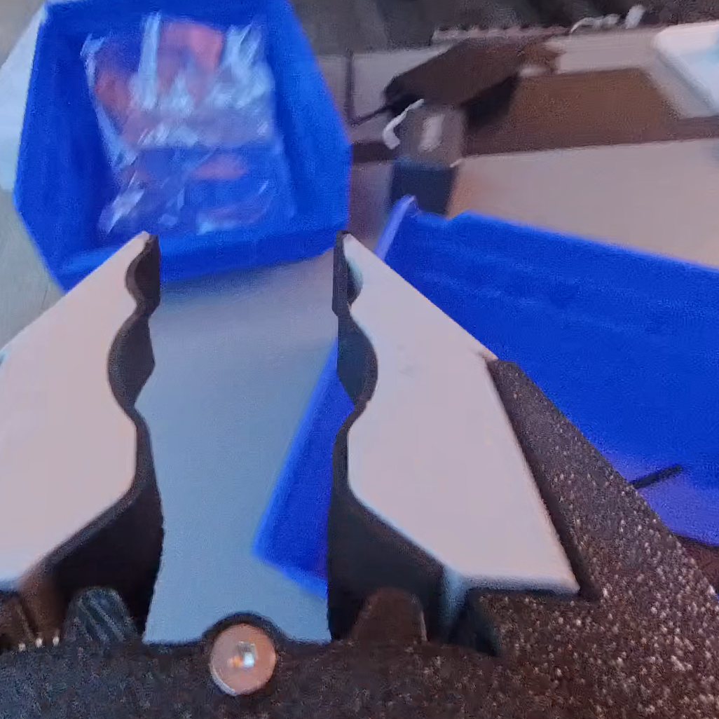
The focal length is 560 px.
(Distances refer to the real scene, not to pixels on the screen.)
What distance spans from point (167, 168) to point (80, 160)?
9.9cm

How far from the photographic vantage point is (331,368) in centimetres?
26.5

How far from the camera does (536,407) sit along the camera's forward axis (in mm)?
94

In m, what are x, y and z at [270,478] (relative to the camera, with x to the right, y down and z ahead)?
(-0.057, 0.067, 0.337)

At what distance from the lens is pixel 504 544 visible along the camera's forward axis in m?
0.074

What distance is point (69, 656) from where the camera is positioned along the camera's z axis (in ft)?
0.168

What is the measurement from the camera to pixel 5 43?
176.8 cm

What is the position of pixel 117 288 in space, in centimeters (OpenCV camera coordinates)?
(-4.9, -1.5, 10.4)

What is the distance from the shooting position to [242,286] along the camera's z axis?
409 millimetres

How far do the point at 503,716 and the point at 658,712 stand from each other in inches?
0.65

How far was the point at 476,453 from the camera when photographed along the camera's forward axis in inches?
3.32

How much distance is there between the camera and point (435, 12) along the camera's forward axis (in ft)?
6.391

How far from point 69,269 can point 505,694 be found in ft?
1.206

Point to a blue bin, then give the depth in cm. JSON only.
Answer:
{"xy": [677, 394], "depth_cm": 36.9}
